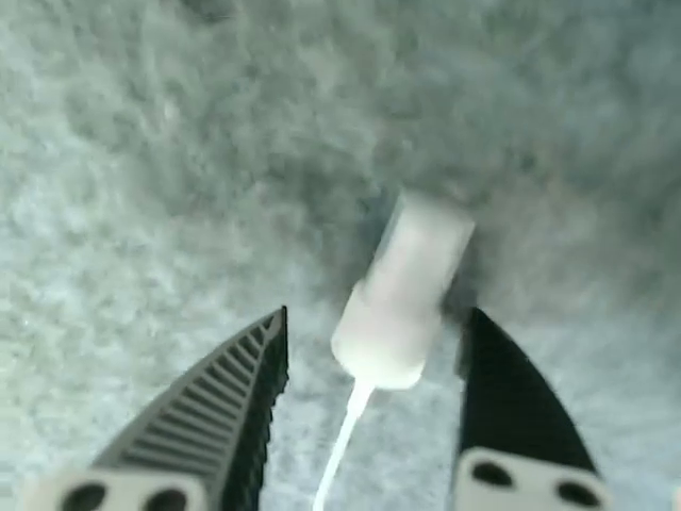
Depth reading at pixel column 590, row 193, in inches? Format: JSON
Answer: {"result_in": 4.5}
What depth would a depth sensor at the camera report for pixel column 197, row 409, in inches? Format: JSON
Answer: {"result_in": 3.6}
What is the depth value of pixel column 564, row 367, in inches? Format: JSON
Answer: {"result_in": 5.3}
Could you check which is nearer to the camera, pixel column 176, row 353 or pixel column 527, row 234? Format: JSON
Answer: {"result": "pixel column 527, row 234"}
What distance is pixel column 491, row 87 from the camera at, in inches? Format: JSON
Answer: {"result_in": 4.3}
